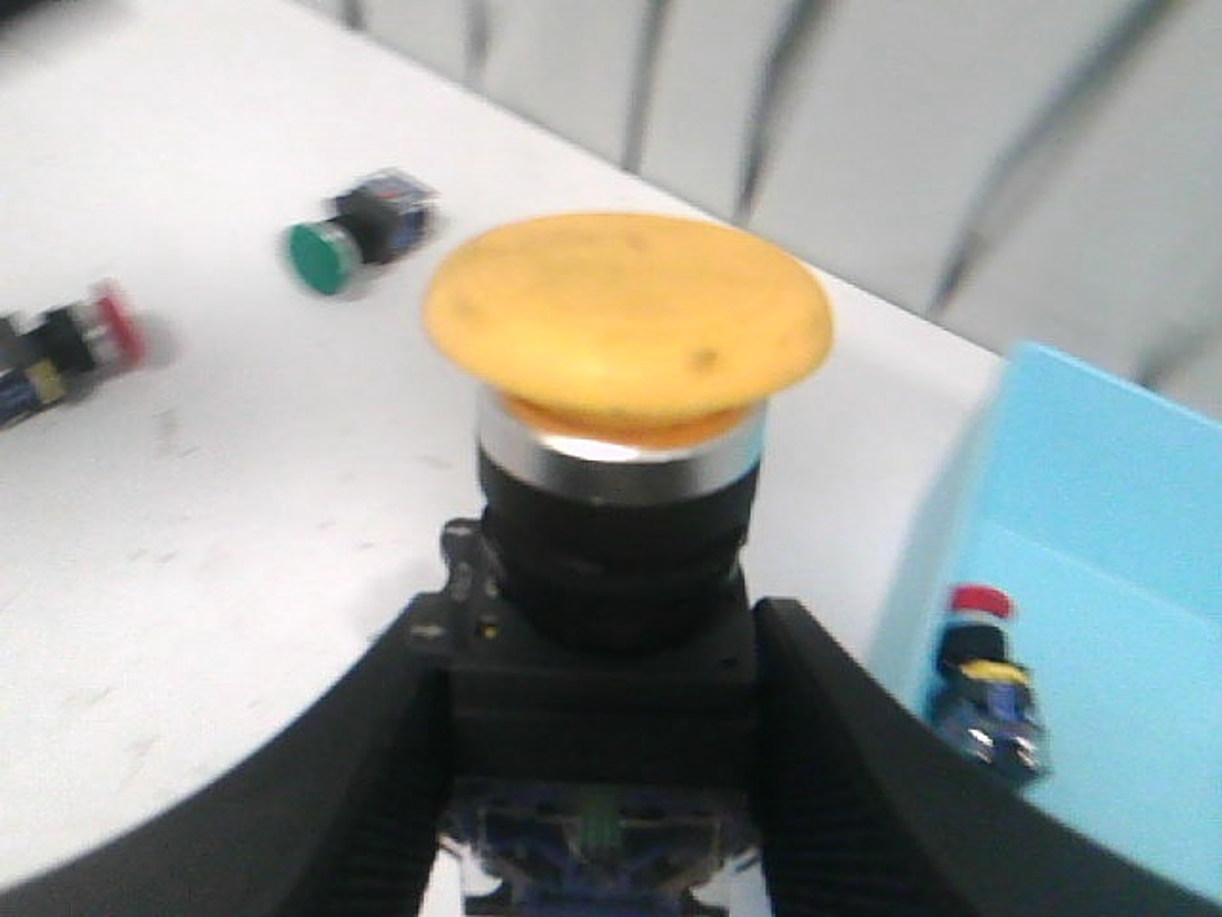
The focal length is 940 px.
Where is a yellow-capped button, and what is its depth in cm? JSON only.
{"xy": [617, 319], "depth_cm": 8.5}
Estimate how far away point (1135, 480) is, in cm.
41.3
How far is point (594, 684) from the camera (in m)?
0.096
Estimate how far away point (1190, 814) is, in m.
0.383
